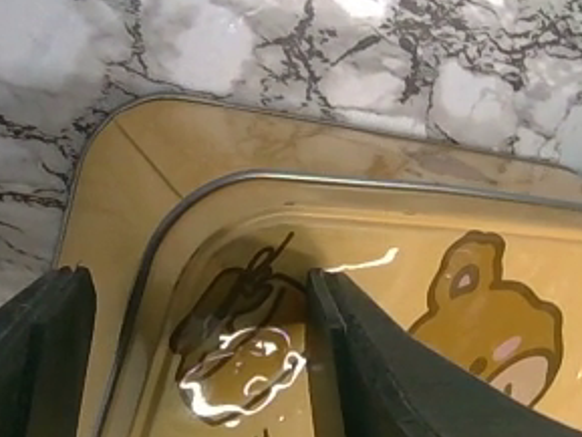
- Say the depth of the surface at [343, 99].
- Approximately 21.1 cm.
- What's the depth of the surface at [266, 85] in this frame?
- Approximately 19.7 cm.
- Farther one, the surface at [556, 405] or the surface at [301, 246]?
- The surface at [556, 405].
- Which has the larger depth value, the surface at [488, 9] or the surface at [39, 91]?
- The surface at [488, 9].
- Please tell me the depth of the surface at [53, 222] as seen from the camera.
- Approximately 18.4 cm.
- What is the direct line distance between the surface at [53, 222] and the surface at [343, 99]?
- Approximately 8.2 cm.
